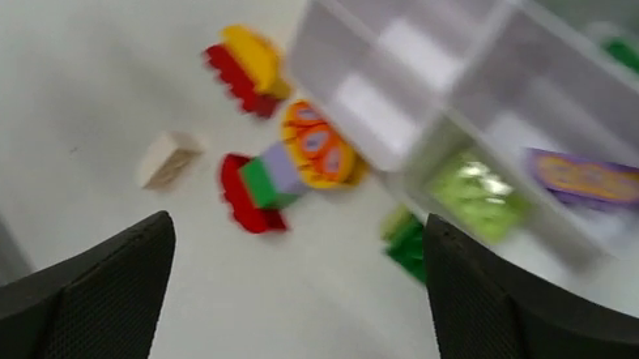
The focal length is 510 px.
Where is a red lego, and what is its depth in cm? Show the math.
Location: (258, 221)
Edge pixels: (225, 156), (266, 233)
Size in pixels = √((266 - 225)² + (233 - 156)²) = 87 px
Actual size ≈ 6.3 cm
Depth = focal length × actual size / size in pixels = 510 × 6.3 / 87 = 36.9 cm
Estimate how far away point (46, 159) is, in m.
0.500
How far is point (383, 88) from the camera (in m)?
0.339
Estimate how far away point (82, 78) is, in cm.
48.6
